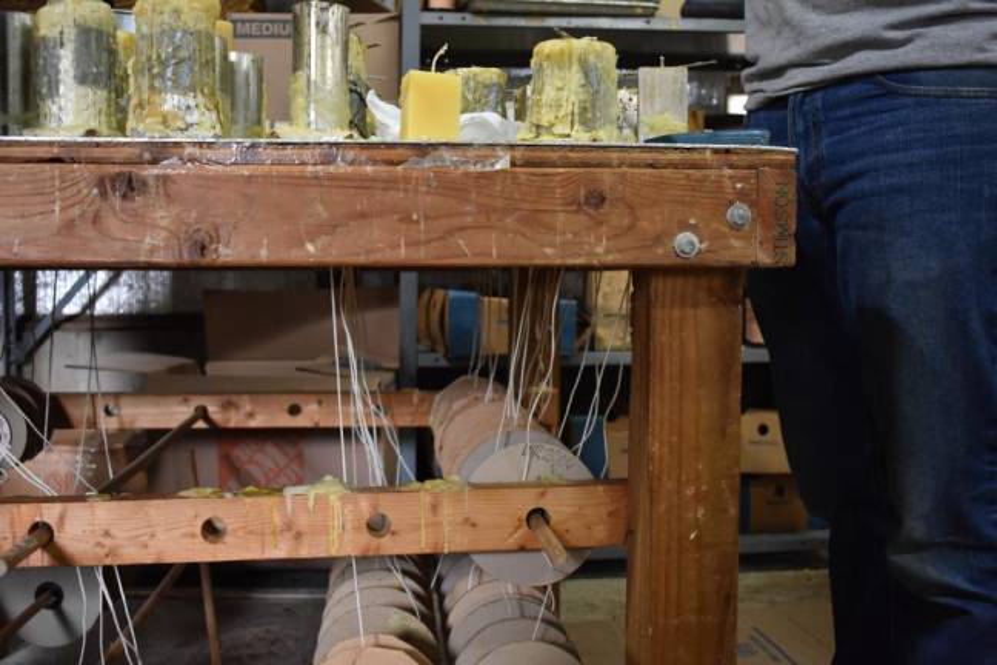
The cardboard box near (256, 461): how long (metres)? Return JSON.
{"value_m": 0.40}

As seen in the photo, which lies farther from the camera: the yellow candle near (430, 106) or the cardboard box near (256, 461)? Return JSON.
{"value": "cardboard box"}

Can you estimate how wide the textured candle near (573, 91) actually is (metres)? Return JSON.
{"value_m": 0.10}

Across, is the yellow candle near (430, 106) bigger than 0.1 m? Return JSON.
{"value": false}

